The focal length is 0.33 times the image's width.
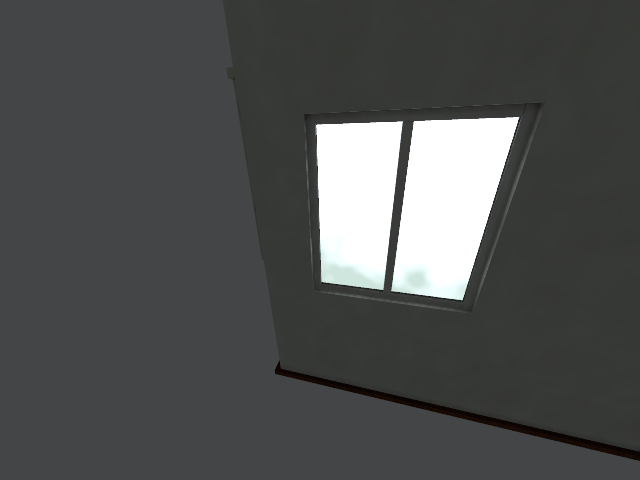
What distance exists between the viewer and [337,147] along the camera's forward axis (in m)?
1.216

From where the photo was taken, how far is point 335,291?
5.270 feet

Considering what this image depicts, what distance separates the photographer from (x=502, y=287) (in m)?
1.266

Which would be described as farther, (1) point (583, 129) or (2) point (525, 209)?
(2) point (525, 209)

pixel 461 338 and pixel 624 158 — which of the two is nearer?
pixel 624 158

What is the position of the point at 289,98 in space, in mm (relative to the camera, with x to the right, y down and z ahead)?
(-150, -694, 1123)

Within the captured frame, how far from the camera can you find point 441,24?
880 mm

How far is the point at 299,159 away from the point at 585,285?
1.598 meters

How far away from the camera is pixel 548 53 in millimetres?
844

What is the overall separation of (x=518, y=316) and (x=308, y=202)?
1376 mm

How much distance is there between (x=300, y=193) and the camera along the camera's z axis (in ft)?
4.340

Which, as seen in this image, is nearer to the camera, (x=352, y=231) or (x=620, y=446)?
(x=352, y=231)

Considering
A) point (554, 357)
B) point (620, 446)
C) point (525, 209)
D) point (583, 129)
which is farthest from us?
point (620, 446)

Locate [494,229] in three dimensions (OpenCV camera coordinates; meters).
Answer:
(0.896, -0.054, 1.176)

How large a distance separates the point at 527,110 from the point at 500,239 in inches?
22.73

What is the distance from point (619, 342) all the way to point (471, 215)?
1.071m

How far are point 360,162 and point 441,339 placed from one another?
1262 millimetres

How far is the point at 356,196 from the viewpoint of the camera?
130.4 cm

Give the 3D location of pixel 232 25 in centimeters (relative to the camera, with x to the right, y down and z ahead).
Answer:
(-40.1, -98.4, 105.1)

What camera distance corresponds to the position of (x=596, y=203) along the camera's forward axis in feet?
3.282

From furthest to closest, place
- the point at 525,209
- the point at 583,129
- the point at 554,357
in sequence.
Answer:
1. the point at 554,357
2. the point at 525,209
3. the point at 583,129

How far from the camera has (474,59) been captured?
900mm

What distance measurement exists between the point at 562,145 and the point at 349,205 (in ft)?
3.070
